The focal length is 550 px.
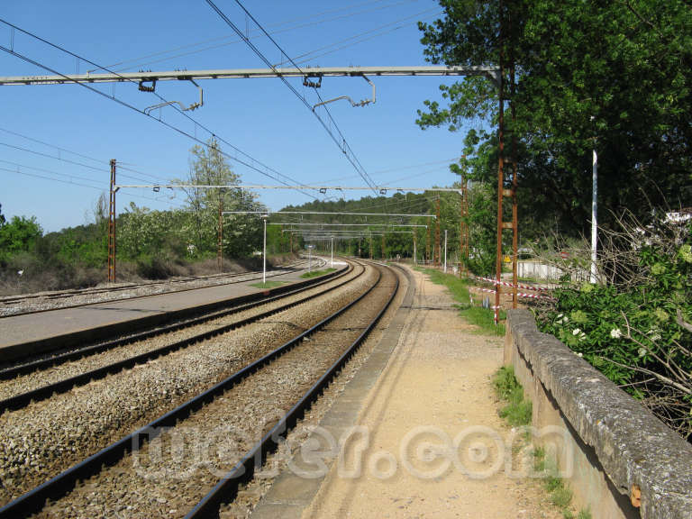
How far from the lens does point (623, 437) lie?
3.06 m

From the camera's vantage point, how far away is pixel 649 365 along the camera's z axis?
5316 millimetres

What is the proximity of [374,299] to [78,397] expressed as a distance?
1868cm

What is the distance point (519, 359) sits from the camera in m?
7.38

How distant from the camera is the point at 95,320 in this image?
15844 mm

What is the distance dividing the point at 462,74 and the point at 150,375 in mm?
10195

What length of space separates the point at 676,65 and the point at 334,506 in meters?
11.6

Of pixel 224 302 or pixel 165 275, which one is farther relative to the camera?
pixel 165 275

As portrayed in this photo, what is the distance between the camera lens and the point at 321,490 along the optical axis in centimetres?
489

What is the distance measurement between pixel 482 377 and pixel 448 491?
4721 millimetres

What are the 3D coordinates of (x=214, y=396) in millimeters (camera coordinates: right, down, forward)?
(-1989, 2085, 8320)

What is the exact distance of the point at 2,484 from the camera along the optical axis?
518 cm

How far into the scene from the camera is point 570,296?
23.5 ft

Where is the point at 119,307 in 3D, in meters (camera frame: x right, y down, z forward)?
(-8.00, 1.70, 19.36)

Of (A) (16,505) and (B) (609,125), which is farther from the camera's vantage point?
(B) (609,125)

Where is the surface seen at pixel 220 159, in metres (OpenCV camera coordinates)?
(-13.39, -10.60, 58.41)

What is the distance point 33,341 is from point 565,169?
48.8 feet

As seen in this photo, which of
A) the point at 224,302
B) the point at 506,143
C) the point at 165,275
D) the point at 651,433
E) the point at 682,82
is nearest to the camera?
the point at 651,433

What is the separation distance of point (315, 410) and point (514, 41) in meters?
11.0

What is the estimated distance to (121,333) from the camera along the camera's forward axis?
14461 millimetres

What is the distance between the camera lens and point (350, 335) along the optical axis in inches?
586

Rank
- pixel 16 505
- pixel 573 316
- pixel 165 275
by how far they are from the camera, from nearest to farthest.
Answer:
pixel 16 505
pixel 573 316
pixel 165 275

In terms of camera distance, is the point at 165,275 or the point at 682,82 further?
the point at 165,275
